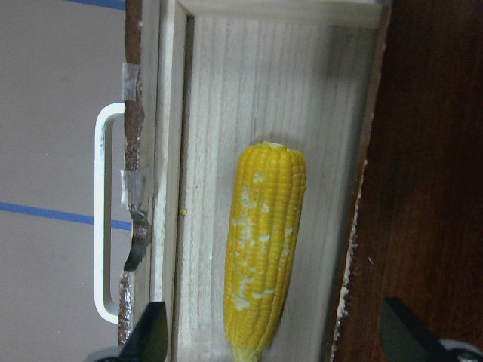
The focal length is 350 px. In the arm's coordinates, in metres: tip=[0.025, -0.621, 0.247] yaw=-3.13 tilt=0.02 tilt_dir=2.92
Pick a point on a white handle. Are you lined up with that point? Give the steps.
White handle: at (106, 307)
Going straight down, the gripper lands at: (261, 253)
Gap right in the picture ≈ -0.118 m
Gap up in the picture ≈ -0.049 m
Picture right, in the arm's axes = (cos(yaw), sin(yaw)) = (cos(-3.13), sin(-3.13)) = (-1.000, -0.012)
Picture up, in the arm's axes = (-sin(yaw), cos(yaw)) = (0.012, -1.000)
Move = gap right * picture right + gap up * picture up = -0.118 * (-1.000, -0.012) + (-0.049) * (0.012, -1.000) = (0.117, 0.050) m
New position = tip + move = (0.025, -0.621) + (0.117, 0.050) = (0.142, -0.571) m
Length of the move = sqrt(0.117^2 + 0.050^2) = 0.127 m
Lined up (within 0.02 m)? 0.127 >= 0.02, so no
